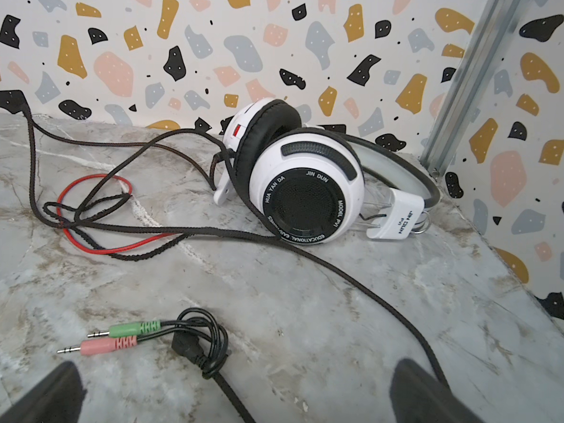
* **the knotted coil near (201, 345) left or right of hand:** left
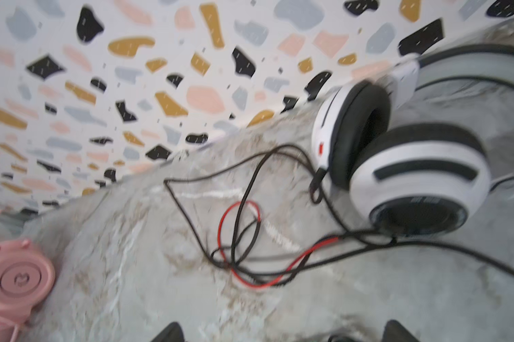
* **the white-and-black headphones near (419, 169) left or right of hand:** right
